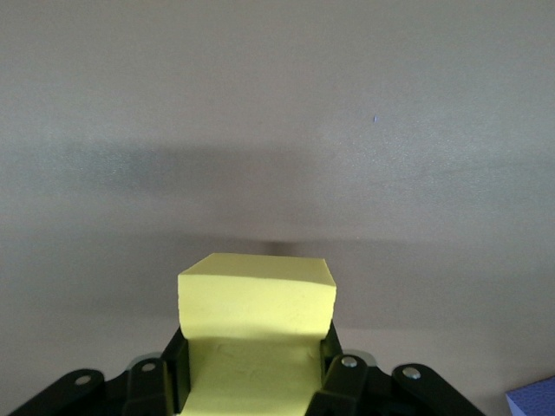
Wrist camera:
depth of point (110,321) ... 24.6 centimetres
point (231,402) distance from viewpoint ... 12.9 centimetres
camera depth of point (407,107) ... 21.7 centimetres
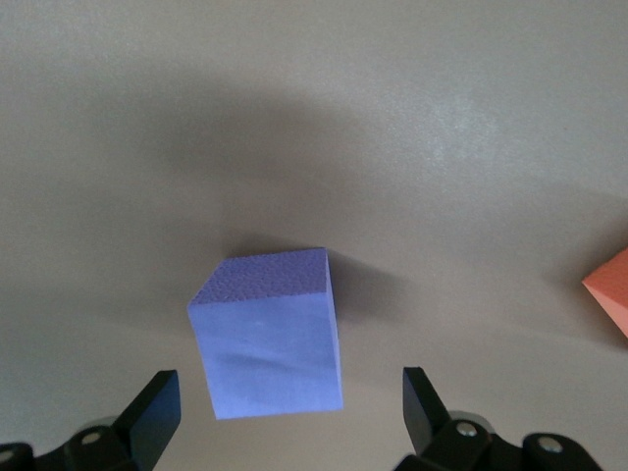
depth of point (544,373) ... 22.8 centimetres
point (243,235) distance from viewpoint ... 21.1 centimetres
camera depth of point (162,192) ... 20.6 centimetres
